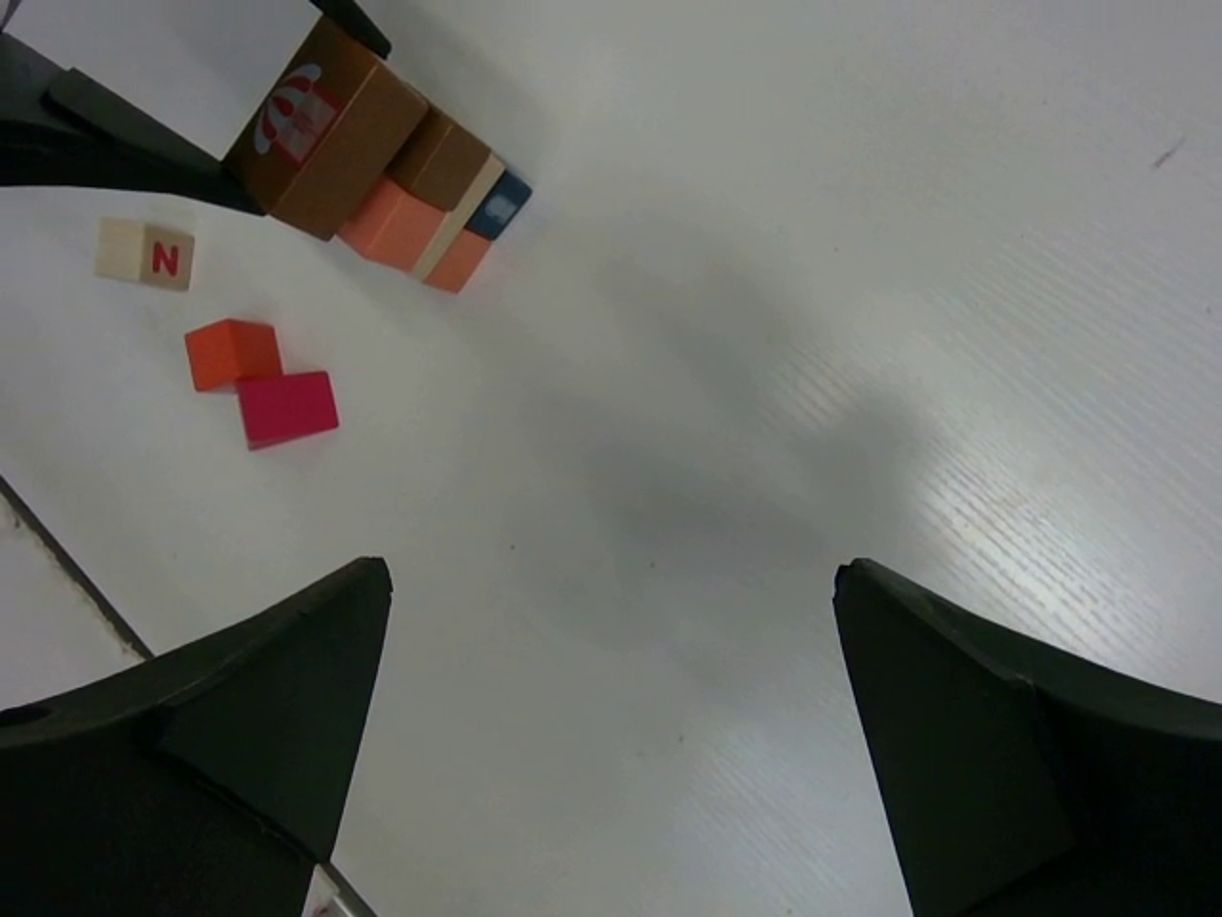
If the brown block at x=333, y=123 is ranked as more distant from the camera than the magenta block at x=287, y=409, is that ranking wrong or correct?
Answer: Wrong.
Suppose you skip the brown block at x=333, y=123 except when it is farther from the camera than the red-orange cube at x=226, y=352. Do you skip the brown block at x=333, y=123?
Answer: Yes.
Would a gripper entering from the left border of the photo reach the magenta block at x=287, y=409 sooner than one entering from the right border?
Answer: Yes.
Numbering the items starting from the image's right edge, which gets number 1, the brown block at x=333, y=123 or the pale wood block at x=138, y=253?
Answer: The brown block.
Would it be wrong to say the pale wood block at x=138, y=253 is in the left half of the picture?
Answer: No.
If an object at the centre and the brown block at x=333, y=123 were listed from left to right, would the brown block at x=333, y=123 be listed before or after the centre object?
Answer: Before.
